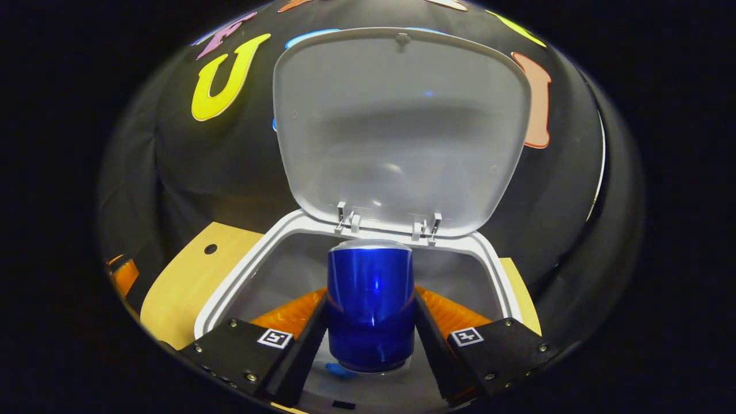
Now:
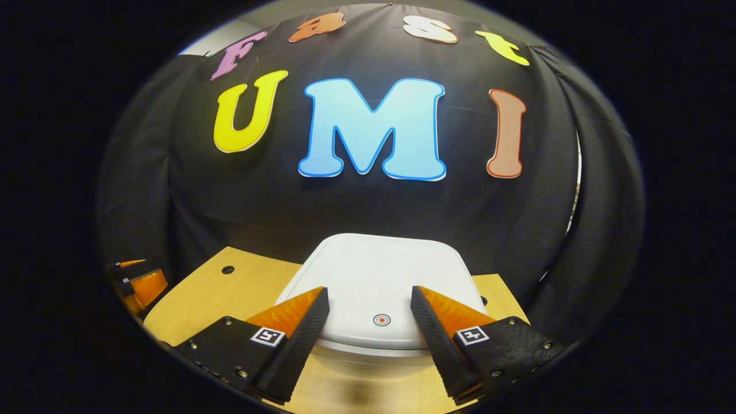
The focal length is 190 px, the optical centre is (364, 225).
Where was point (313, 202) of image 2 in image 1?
hidden
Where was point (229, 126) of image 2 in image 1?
[206, 94]
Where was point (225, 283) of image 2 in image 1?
[208, 263]
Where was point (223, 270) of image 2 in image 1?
[206, 250]
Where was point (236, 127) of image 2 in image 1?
[211, 95]
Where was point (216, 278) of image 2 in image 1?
[200, 258]
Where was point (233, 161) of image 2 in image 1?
[210, 129]
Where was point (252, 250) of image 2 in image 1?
[236, 225]
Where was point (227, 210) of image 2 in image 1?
[208, 183]
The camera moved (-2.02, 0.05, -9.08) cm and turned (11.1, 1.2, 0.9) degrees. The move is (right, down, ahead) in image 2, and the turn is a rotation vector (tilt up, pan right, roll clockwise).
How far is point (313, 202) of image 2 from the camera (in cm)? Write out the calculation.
Same point in image 1: hidden, so can't triangulate
Estimated depth ~ 44.6 cm
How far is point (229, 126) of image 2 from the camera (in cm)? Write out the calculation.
Same point in image 1: (206, 94)
Lens distortion: too large to triangulate
Estimated depth ~ 34.5 cm
